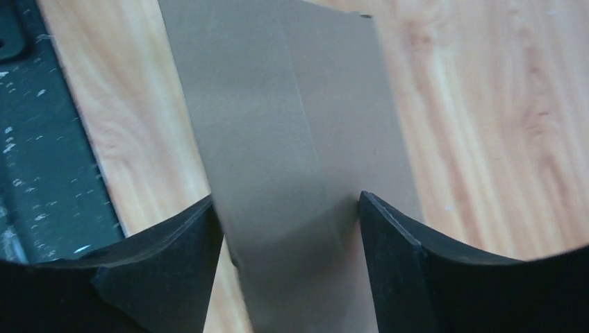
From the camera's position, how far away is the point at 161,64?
0.222 metres

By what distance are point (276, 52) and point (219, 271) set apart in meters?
0.170

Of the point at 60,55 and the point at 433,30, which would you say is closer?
the point at 60,55

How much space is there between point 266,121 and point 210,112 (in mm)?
23

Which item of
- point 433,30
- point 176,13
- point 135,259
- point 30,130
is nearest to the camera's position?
point 135,259

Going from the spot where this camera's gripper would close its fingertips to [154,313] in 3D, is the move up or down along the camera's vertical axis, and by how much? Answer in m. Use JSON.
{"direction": "down", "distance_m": 0.020}

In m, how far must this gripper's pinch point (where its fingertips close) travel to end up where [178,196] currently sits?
0.108

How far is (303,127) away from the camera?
134mm

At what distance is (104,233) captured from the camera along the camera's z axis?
0.700 feet

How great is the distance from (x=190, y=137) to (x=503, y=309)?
212 millimetres

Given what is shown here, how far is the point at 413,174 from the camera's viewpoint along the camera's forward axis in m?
0.247

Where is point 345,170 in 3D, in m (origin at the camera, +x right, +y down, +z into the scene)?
(0.027, 0.003, 0.149)

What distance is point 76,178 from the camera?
0.211 metres

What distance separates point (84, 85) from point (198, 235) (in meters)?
0.176

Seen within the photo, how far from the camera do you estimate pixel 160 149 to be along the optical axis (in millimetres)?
221

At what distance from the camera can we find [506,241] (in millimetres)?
264

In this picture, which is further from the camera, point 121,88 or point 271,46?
point 121,88

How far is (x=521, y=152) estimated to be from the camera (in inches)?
10.51

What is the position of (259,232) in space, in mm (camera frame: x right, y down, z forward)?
(-13, 28, 122)

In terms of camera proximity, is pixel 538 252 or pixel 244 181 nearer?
pixel 244 181

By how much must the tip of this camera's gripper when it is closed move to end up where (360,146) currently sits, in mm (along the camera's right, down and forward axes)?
(43, -28, 14)

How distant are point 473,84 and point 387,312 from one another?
0.773 feet

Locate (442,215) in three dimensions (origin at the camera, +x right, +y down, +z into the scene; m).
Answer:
(0.130, 0.044, 0.255)

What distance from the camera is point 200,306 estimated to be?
11.2 centimetres

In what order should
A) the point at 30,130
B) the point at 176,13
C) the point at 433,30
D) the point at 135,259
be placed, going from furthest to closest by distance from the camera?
the point at 433,30 > the point at 30,130 > the point at 176,13 > the point at 135,259

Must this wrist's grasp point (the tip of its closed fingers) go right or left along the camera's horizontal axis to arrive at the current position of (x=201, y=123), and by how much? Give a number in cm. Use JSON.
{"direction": "left", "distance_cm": 2.9}

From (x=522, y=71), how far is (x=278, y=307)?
29.6cm
